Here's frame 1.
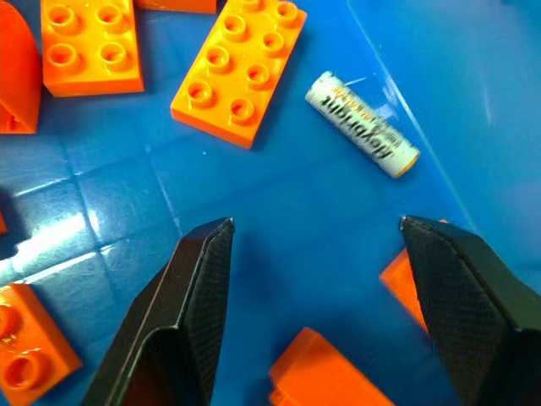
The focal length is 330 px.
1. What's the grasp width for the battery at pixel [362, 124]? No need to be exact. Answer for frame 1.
13 millimetres.
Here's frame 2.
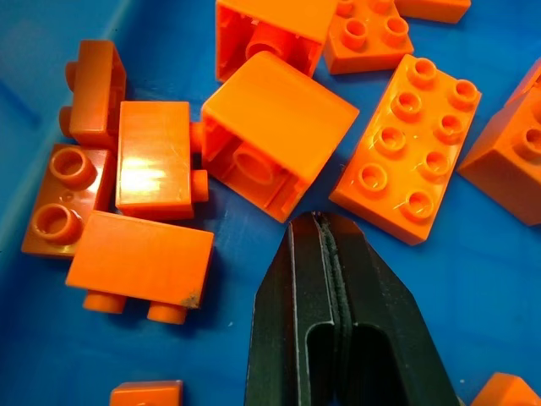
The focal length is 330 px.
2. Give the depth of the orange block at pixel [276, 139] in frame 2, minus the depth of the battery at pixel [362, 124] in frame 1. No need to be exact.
-39 millimetres.
